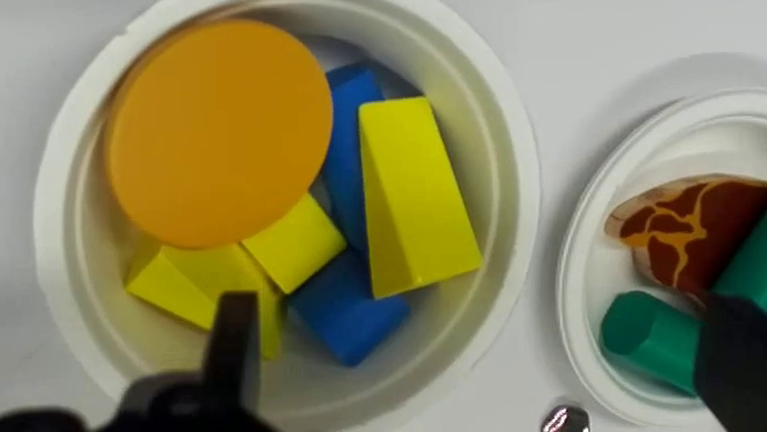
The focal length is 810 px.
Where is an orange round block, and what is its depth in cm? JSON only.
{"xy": [220, 112], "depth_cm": 23.3}
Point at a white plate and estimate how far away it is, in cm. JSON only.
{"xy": [743, 131], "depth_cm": 34.4}
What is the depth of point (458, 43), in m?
0.25
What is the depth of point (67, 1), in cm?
26.9
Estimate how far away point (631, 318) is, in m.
0.34
